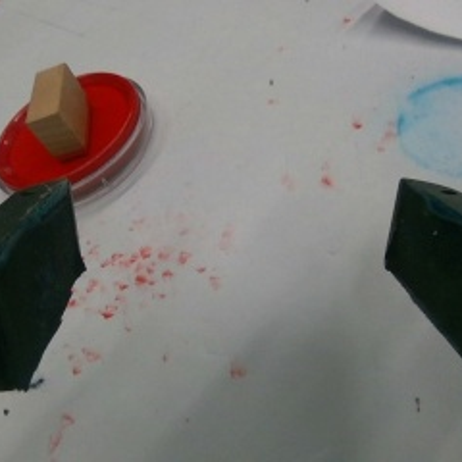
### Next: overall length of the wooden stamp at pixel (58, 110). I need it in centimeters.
4.0 centimeters

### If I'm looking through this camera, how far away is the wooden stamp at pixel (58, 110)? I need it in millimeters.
164 millimeters

